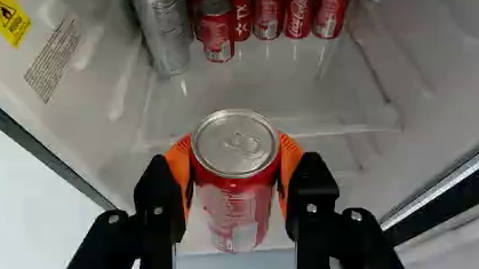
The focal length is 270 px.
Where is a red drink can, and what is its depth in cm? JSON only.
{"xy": [216, 9], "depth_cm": 42.8}
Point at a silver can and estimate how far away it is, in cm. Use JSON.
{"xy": [160, 7], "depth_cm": 37.7}
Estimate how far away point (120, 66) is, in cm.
36.1
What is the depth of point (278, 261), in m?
0.642
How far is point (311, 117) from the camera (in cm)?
62.1
